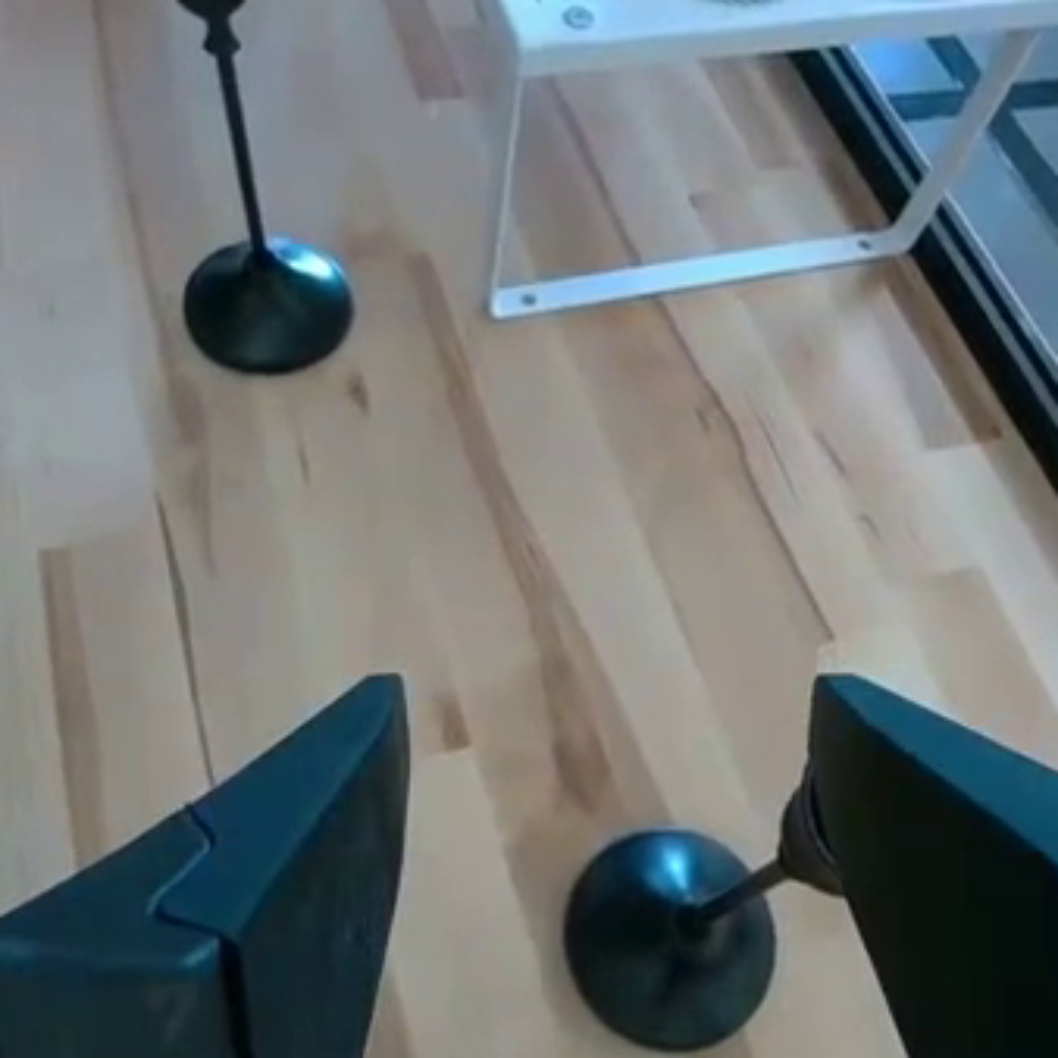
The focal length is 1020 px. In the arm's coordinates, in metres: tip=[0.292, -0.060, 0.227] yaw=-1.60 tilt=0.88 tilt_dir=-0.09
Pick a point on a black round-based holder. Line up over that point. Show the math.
Black round-based holder: at (674, 934)
Going straight down, the gripper lands at: (511, 994)
Error right in the picture: about 0.050 m
Error up in the picture: about 0.015 m
Picture right, in the arm's axes = (cos(yaw), sin(yaw)) = (cos(-1.60), sin(-1.60)) = (-0.029, -1.000)
Picture up, in the arm's axes = (-sin(yaw), cos(yaw)) = (1.000, -0.029)
Move = error right * picture right + error up * picture up = 0.050 * (-0.029, -1.000) + 0.015 * (1.000, -0.029) = (0.014, -0.050) m
Target = tip + move = (0.292, -0.060) + (0.014, -0.050) = (0.306, -0.110) m
Length of the move = sqrt(0.014^2 + (-0.050)^2) = 0.052 m
Lined up to begin with (within 0.02 m)? 0.052 >= 0.02, so no
